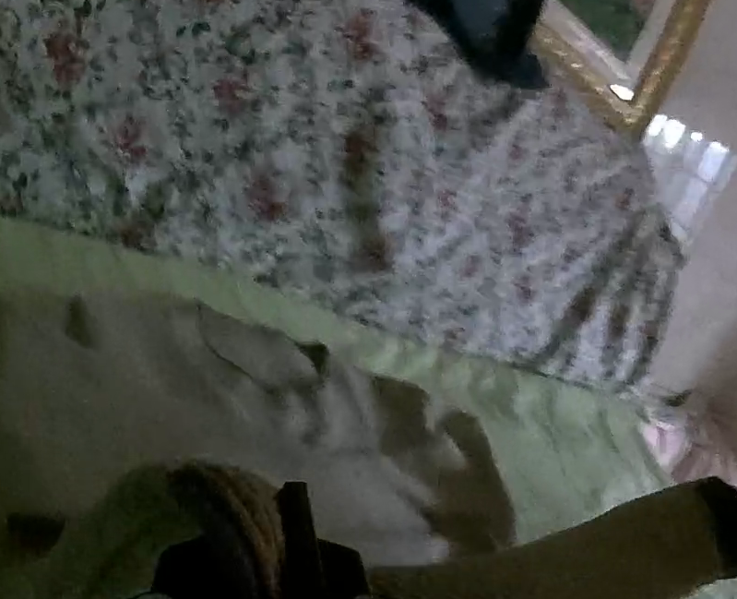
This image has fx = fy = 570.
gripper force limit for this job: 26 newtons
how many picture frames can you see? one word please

one

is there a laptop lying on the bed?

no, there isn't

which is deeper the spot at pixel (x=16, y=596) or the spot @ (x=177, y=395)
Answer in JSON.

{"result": "spot @ (x=177, y=395)"}

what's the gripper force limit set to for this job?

the gripper force limit is set to 26 newtons.

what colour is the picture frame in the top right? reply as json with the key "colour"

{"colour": "gold"}

